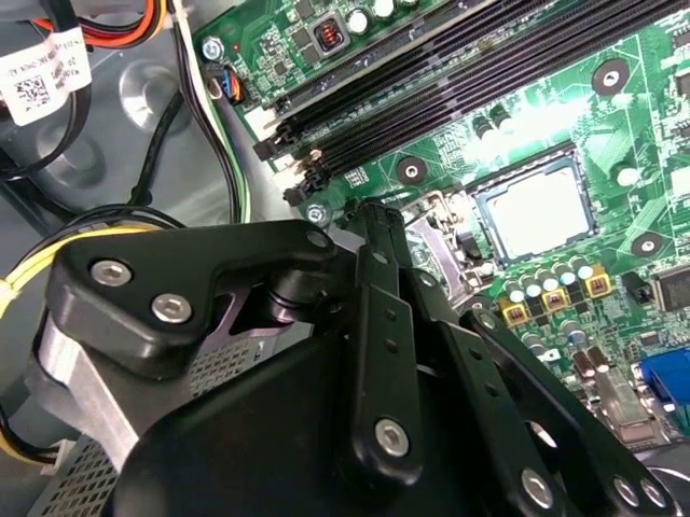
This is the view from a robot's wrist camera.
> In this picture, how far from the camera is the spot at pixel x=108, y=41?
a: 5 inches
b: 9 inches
a
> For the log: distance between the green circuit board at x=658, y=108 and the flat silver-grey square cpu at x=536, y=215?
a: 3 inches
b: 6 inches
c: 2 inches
c
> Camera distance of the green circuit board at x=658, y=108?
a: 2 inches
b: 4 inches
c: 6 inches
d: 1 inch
c
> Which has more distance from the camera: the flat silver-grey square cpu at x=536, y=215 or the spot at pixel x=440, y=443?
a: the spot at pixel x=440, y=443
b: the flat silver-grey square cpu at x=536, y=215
b
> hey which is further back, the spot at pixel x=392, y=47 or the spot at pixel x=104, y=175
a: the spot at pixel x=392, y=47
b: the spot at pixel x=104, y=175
b
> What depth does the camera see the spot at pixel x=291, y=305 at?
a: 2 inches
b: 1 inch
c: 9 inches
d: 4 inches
d
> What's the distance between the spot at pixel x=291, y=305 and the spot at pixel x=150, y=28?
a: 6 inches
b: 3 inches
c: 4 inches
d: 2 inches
c
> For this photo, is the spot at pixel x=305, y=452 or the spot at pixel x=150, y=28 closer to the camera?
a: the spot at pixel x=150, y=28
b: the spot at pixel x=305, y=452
b
